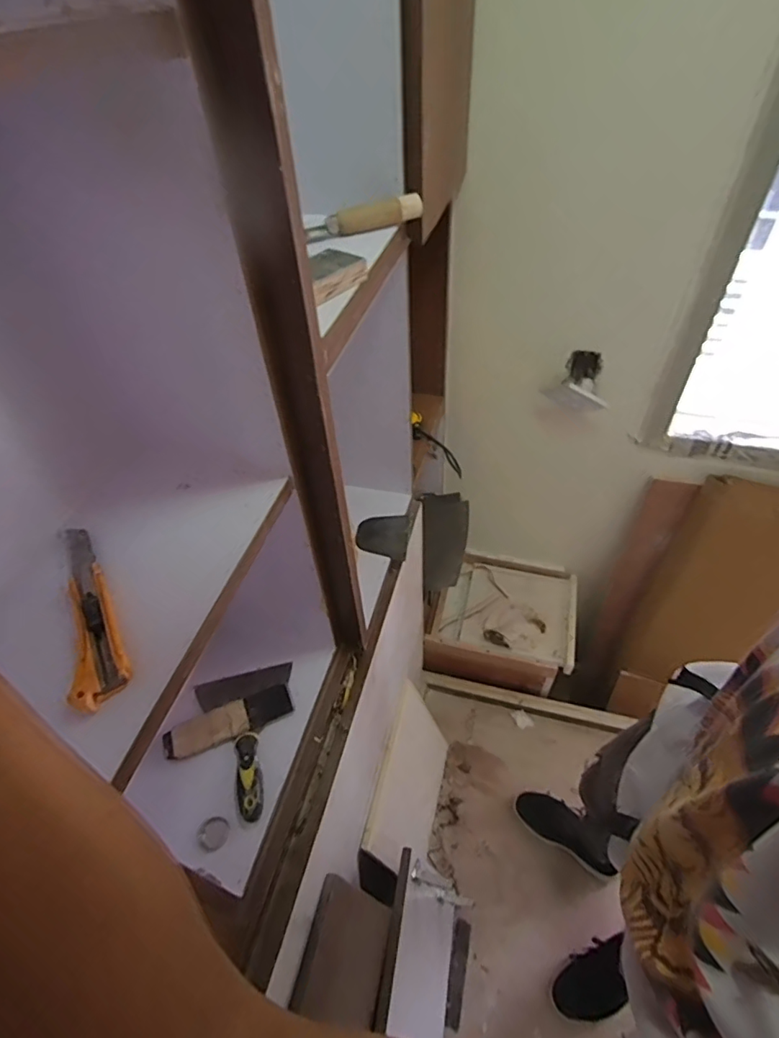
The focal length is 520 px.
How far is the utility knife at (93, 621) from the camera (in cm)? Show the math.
Edge pixels: (84, 529), (89, 714)
Actual size across the line of sight ≈ 15.3 cm
Size in the image = √((89 − 84)² + (714 − 529)²) = 185 px
Distance from the camera = focal length × actual size ÷ size in the image = 520 × 15.3 ÷ 185 = 43.0 cm
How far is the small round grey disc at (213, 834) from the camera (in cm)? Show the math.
Edge pixels: (212, 816), (212, 852)
Actual size across the line of sight ≈ 4.4 cm
Size in the image = 852 − 816 = 36 px
Distance from the camera = focal length × actual size ÷ size in the image = 520 × 4.4 ÷ 36 = 63.6 cm
